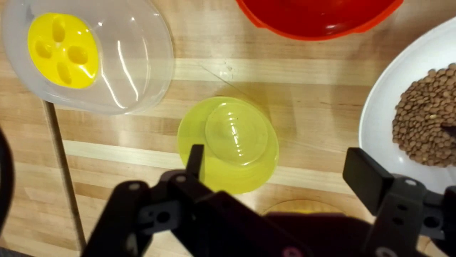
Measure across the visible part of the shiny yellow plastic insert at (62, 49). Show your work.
Real span ≈ 8.6 cm
Edge pixels: (62, 14), (62, 86)
Apparent span = 86 - 14 = 72 px
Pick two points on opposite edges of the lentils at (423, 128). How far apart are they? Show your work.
Real span ≈ 8.6 cm
Edge pixels: (423, 76), (423, 165)
Apparent span = 165 - 76 = 89 px
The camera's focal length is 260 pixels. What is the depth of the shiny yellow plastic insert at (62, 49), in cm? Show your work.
Distance from the camera = focal length × real span / apparent span = 260 × 8.6 / 72 = 31.1 cm
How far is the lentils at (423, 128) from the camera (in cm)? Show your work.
Distance from the camera = focal length × real span / apparent span = 260 × 8.6 / 89 = 25.1 cm
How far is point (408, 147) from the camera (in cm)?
25.9
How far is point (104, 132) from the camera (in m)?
0.401
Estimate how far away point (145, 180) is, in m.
0.411
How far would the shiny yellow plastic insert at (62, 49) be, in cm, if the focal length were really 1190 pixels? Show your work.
Distance from the camera = focal length × real span / apparent span = 1190 × 8.6 / 72 = 142.1 cm
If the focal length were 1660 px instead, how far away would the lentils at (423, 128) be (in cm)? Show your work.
Distance from the camera = focal length × real span / apparent span = 1660 × 8.6 / 89 = 160.4 cm
